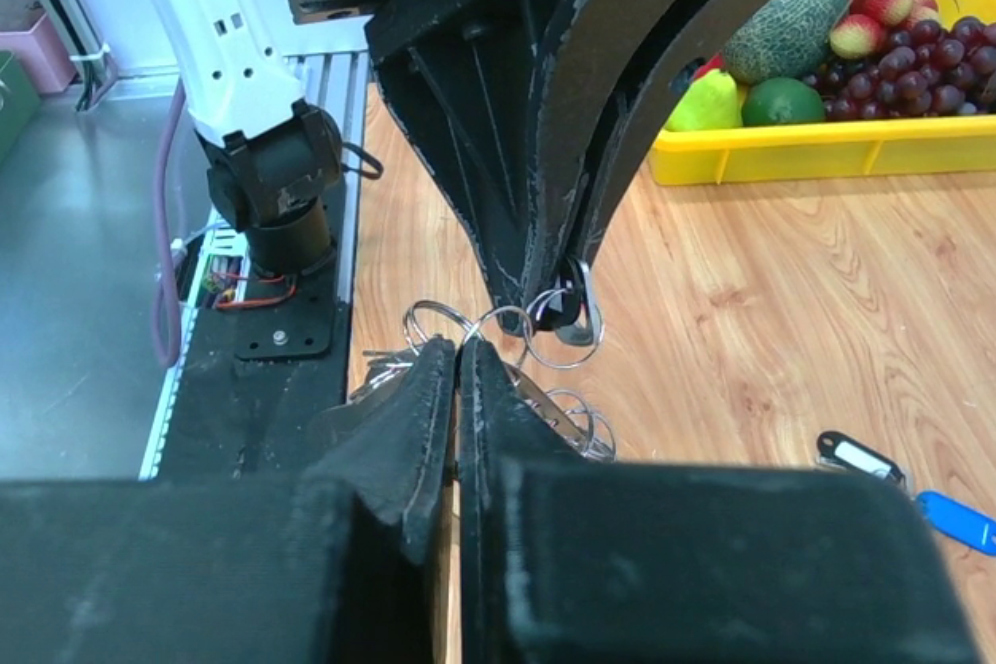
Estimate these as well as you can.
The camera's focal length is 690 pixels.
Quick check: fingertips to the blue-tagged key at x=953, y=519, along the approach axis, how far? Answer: Approx. 0.061m.
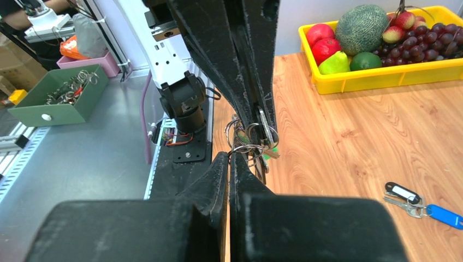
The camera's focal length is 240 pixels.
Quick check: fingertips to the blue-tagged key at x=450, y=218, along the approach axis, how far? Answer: Approx. 0.038m.
